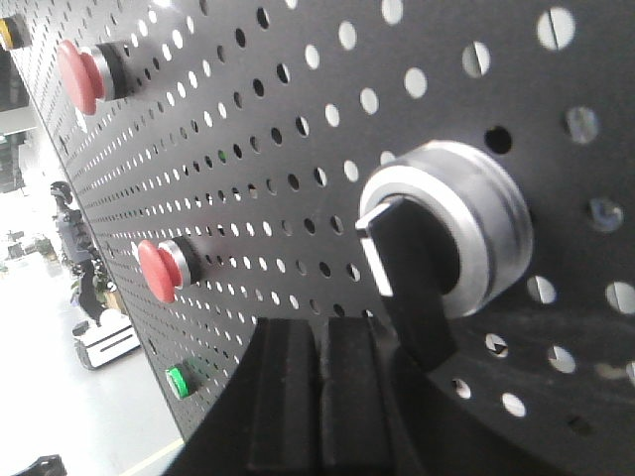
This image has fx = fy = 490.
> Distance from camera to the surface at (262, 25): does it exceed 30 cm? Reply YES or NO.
NO
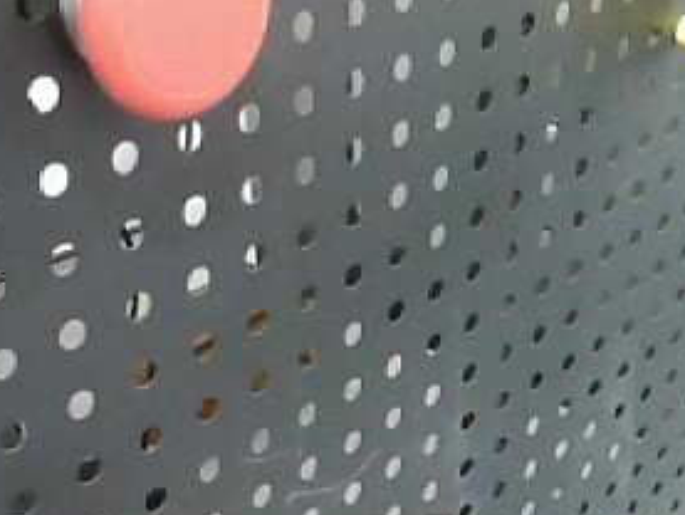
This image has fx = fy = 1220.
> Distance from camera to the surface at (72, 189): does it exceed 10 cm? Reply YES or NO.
YES
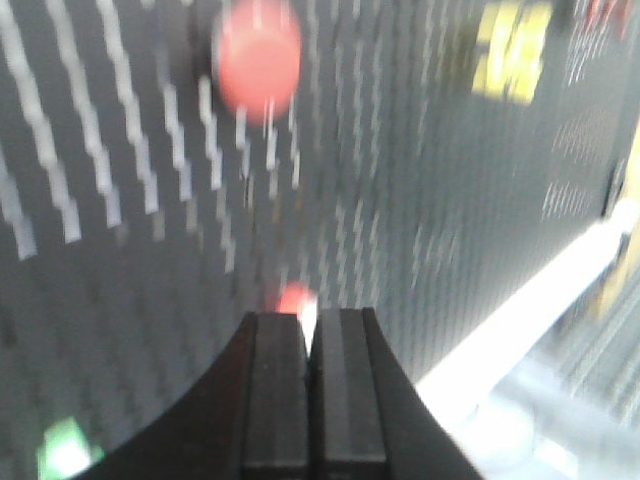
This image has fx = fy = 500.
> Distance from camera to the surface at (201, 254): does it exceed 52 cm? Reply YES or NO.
NO
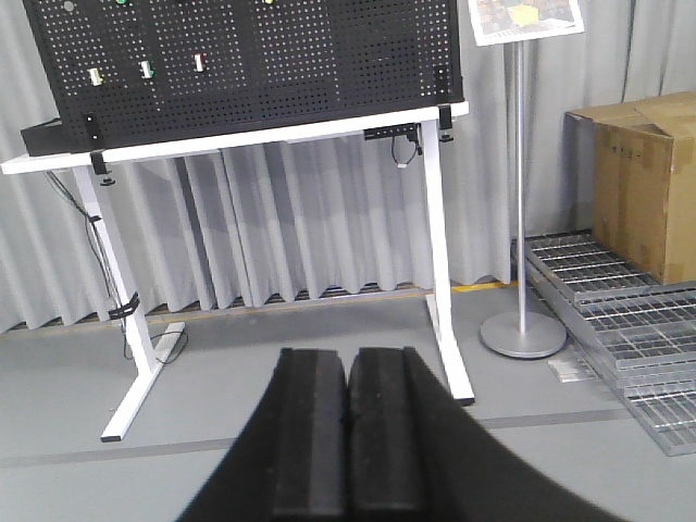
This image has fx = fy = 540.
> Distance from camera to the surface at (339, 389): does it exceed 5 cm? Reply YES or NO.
YES
